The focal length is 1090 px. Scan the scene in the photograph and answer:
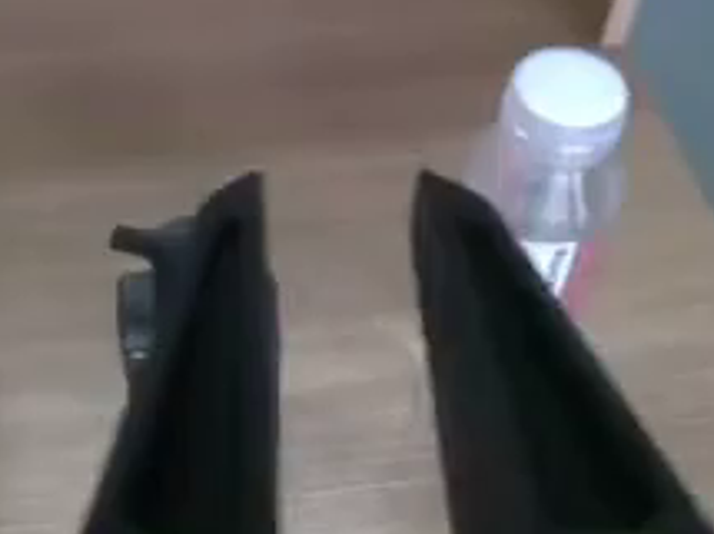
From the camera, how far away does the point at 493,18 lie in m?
0.642

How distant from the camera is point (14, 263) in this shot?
528 millimetres

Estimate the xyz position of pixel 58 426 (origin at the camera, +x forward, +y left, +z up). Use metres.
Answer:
(0.489, 0.139, -0.074)

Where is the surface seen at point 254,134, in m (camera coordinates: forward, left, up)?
(0.578, 0.057, 0.072)

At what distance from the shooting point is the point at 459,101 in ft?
1.975

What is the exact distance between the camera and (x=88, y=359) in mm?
506

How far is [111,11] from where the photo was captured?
0.624 m

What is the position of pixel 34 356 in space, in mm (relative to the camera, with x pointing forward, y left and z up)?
(504, 155, -43)

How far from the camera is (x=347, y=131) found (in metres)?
0.585

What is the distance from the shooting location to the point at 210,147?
22.44 inches

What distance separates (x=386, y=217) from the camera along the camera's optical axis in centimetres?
55.4

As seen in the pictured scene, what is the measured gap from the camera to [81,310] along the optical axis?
1.701 feet
